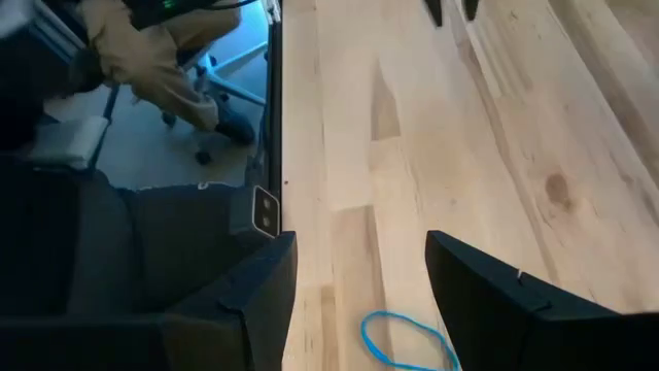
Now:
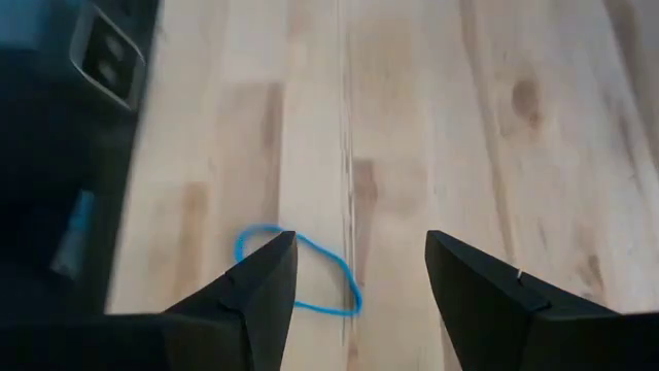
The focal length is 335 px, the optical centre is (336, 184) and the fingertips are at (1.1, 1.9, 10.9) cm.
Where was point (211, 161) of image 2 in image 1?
[333, 268]
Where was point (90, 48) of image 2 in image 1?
[256, 211]
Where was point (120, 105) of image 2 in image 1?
[271, 238]
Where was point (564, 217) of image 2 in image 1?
[612, 283]
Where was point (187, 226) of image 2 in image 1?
[324, 316]
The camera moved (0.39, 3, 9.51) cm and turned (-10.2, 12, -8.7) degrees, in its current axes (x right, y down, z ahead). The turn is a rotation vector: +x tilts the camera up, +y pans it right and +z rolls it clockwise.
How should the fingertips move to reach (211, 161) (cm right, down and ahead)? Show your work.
Same point in image 1: (333, 268)
Lens distortion: small
Without the rotation = (333, 268) rotated by (10.2, -12, 8.7) degrees = (255, 201)
Disparity in x = 255 - 211 = 44 px
Pixels from centre = 255 - 336 = -81 px
Depth = (focal length × move right - pixels from centre × move ahead) / disparity = (335 × 0.39 - (-81) × 9.51) / 44 = (130.65 - (-770.31)) / 44 = 900.96 / 44 = 20.5 cm
Right of the camera = (x - centre x) × depth / focal length = (211 - 336) × 20.5 / 335 = -7.6 cm
Down from the camera = (y - centre y) × depth / focal length = (161 - 184) × 20.5 / 335 = -1.4 cm
From the fingertips = (right, down, depth) - fingertips = (-7.6, -1.4, 20.5) - (1.1, 1.9, 10.9) = (-8.7, -3.3, 9.6) cm
Between the fingers? no
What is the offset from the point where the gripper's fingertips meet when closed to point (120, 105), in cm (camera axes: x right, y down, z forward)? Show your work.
Same point in image 1: (271, 238)
Lens distortion: small
Without the rotation = (271, 238) rotated by (10.2, -12, 8.7) degrees = (192, 163)
Disparity in x = 192 - 120 = 72 px
Pixels from centre = 192 - 336 = -144 px
Depth = (focal length × move right - pixels from centre × move ahead) / disparity = (335 × 0.39 - (-144) × 9.51) / 72 = (130.65 - (-1369.44)) / 72 = 1500.09 / 72 = 20.8 cm
Right of the camera = (x - centre x) × depth / focal length = (120 - 336) × 20.8 / 335 = -13.4 cm
Down from the camera = (y - centre y) × depth / focal length = (105 - 184) × 20.8 / 335 = -4.9 cm
From the fingertips = (right, down, depth) - fingertips = (-13.4, -4.9, 20.8) - (1.1, 1.9, 10.9) = (-14.5, -6.8, 9.9) cm
Between the fingers? no
